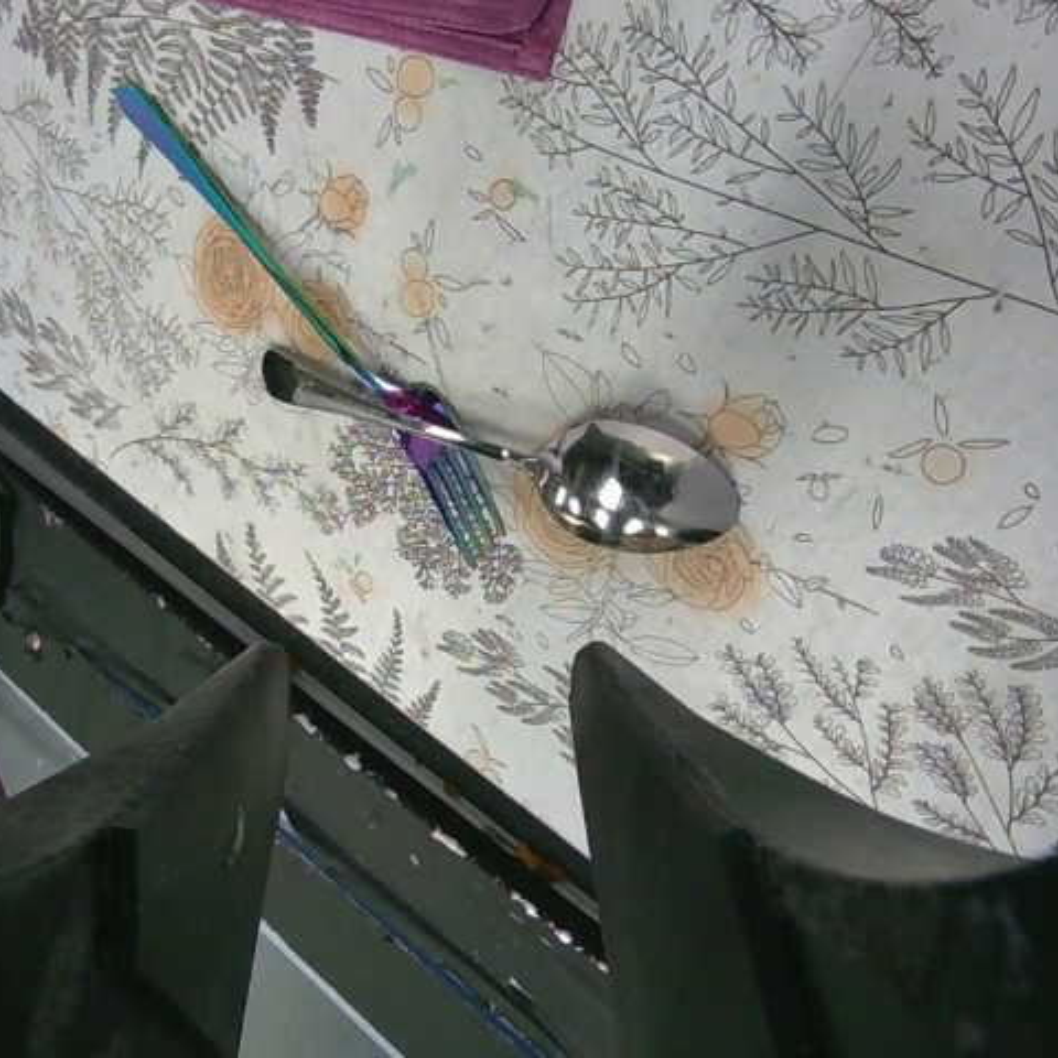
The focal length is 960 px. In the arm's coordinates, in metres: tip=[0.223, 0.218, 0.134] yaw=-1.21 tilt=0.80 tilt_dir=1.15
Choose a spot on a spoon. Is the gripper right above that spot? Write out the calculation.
Spoon: pixel (635, 494)
Going straight down, the gripper lands at: (727, 473)
Error right in the image: about -0.022 m
Error up in the image: about -0.008 m
Image right, in the arm's axes = (cos(yaw), sin(yaw)) = (cos(-1.21), sin(-1.21)) = (0.353, -0.936)
Image up, in the arm's axes = (-sin(yaw), cos(yaw)) = (0.936, 0.353)
Move = error right * image right + error up * image up = -0.022 * (0.353, -0.936) + (-0.008) * (0.936, 0.353) = (-0.015, 0.018) m
Goal = tip + move = (0.223, 0.218) + (-0.015, 0.018) = (0.208, 0.236) m
Length of the move = sqrt((-0.015)^2 + 0.018^2) = 0.023 m
Lined up (within 0.02 m)? 0.023 >= 0.02, so no
